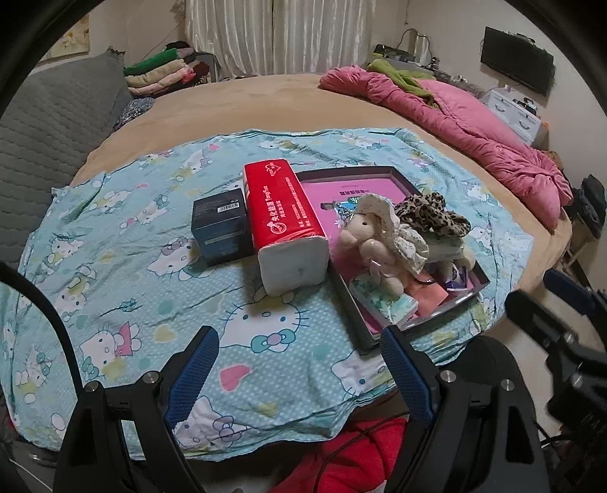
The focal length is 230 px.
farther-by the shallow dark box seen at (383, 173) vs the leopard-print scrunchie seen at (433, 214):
20.2 centimeters
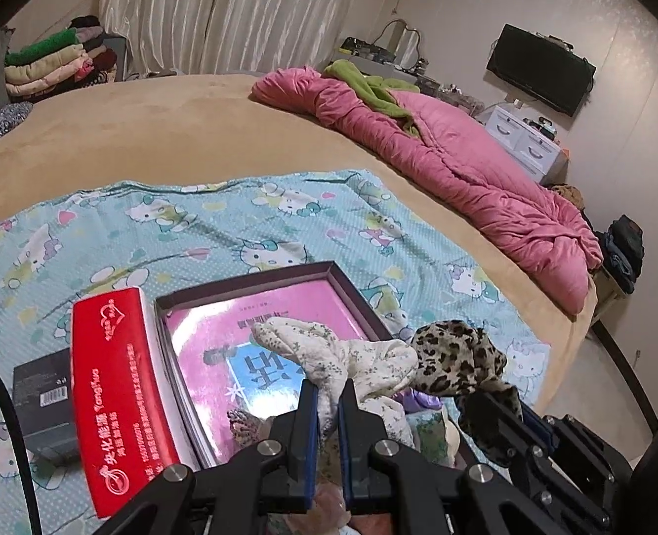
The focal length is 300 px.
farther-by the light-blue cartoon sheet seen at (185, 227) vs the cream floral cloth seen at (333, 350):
29.2 centimeters
